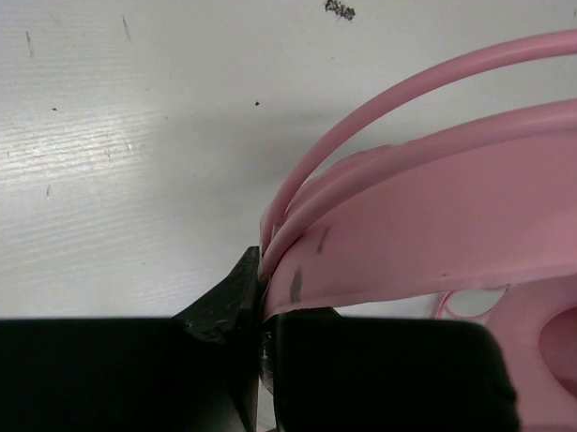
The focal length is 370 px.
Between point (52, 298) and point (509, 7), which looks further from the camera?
point (509, 7)

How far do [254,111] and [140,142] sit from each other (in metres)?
0.094

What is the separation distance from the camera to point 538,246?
2.75 inches

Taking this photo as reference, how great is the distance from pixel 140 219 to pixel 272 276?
21.7cm

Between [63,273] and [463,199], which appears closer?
[463,199]

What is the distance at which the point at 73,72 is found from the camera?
260 millimetres

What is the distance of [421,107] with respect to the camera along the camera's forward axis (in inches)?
14.10

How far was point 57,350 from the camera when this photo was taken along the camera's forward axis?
0.032m

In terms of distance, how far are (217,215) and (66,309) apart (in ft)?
0.456

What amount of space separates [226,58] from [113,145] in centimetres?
11.1

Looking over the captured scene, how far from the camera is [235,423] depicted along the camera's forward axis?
7.7cm

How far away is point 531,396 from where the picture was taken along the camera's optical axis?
0.164 metres

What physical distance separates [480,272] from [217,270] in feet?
0.889

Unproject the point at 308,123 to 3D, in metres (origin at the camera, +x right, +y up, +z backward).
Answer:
(0.017, 0.081, -0.324)

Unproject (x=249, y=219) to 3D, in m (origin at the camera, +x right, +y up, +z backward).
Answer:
(-0.034, -0.003, -0.322)

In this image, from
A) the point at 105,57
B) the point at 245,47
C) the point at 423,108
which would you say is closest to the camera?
the point at 105,57

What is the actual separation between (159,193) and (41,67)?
11.7cm

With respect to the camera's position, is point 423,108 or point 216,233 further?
point 423,108

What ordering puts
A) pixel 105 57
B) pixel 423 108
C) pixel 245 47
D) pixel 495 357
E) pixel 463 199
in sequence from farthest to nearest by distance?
1. pixel 423 108
2. pixel 245 47
3. pixel 105 57
4. pixel 463 199
5. pixel 495 357

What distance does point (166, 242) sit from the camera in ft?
0.992

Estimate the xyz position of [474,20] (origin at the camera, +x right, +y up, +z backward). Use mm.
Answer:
(183, 193, -360)

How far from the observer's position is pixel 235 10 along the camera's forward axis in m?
0.288

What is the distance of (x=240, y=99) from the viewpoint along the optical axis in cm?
30.2
